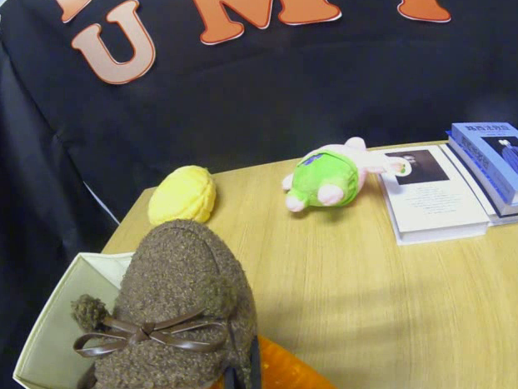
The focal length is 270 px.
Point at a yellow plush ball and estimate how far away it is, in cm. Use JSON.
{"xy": [182, 196], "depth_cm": 57.1}
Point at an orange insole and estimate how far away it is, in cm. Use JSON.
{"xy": [290, 384], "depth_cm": 9.3}
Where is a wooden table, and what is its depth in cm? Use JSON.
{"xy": [411, 315], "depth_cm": 30.2}
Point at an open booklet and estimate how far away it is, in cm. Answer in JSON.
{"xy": [437, 201], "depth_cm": 38.0}
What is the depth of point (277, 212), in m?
0.559
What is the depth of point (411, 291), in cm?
32.8
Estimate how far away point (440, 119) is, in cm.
56.4
